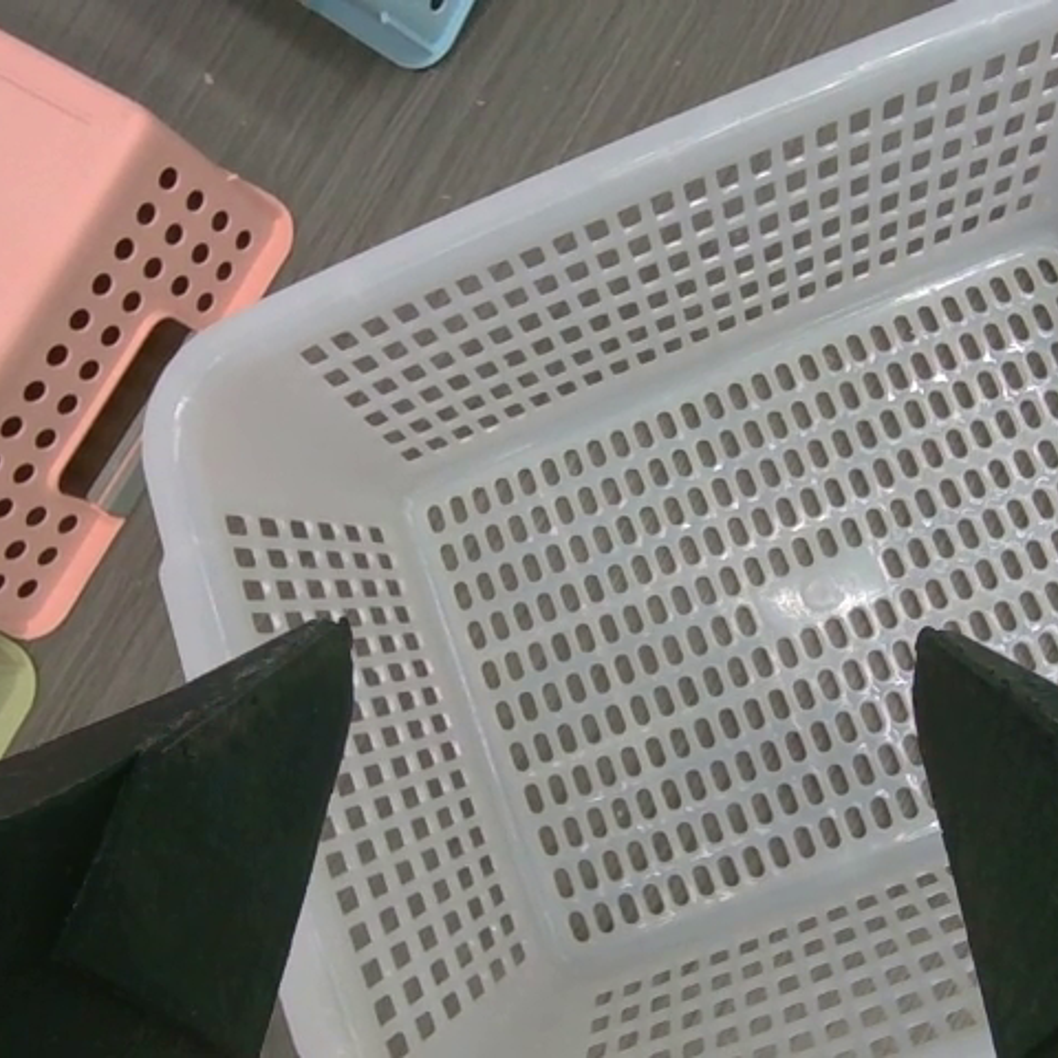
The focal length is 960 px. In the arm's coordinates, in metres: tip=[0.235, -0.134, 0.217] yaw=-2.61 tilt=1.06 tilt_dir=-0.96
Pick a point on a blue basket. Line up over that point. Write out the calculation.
Blue basket: pixel (415, 45)
Where the gripper would land: (714, 684)
Offset right in the image ~ -0.115 m
Offset up in the image ~ 0.256 m
Image right, in the arm's axes = (cos(yaw), sin(yaw)) = (cos(-2.61), sin(-2.61)) = (-0.862, -0.507)
Image up, in the arm's axes = (-sin(yaw), cos(yaw)) = (0.507, -0.862)
Move = offset right * image right + offset up * image up = -0.115 * (-0.862, -0.507) + 0.256 * (0.507, -0.862) = (0.229, -0.162) m
Goal = tip + move = (0.235, -0.134) + (0.229, -0.162) = (0.464, -0.296) m
Length of the move = sqrt(0.229**2 + (-0.162)**2) = 0.281 m
Lined up already (within 0.02 m)? 0.281 >= 0.02, so no
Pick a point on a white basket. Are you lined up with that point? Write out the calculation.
White basket: pixel (1006, 340)
Where the gripper would land: (714, 684)
Offset right in the image ~ 0.108 m
Offset up in the image ~ 0.123 m
Image right, in the arm's axes = (cos(yaw), sin(yaw)) = (cos(-2.61), sin(-2.61)) = (-0.862, -0.507)
Image up, in the arm's axes = (-sin(yaw), cos(yaw)) = (0.507, -0.862)
Move = offset right * image right + offset up * image up = 0.108 * (-0.862, -0.507) + 0.123 * (0.507, -0.862) = (-0.031, -0.161) m
Goal = tip + move = (0.235, -0.134) + (-0.031, -0.161) = (0.204, -0.295) m
Length of the move = sqrt((-0.031)**2 + (-0.161)**2) = 0.164 m
Lined up (within 0.02 m)? 0.164 >= 0.02, so no
